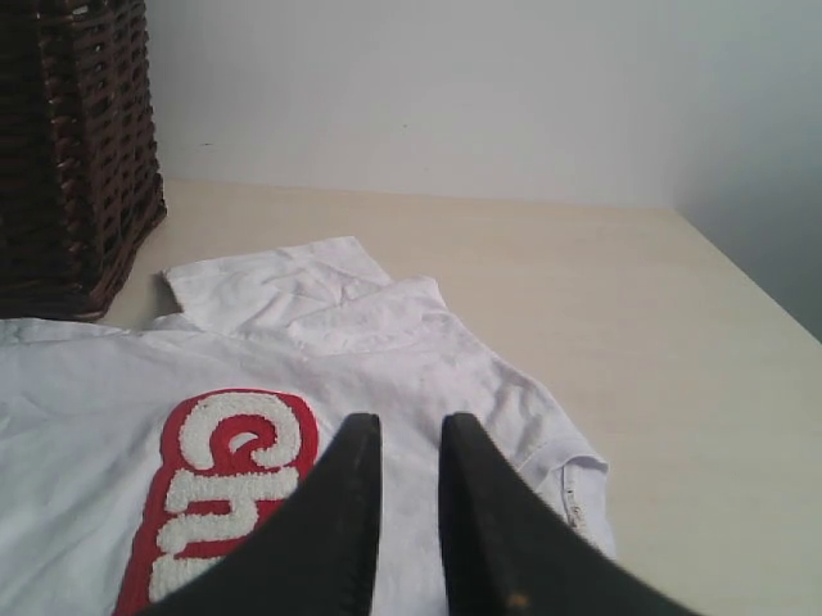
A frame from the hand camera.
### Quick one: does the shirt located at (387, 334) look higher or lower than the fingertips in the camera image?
higher

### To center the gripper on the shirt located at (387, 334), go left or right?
left

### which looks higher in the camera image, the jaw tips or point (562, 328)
point (562, 328)

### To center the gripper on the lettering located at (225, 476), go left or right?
left

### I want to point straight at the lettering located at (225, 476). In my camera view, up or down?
down

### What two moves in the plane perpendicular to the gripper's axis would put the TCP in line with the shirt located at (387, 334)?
left by 1.2 cm, down by 11.7 cm

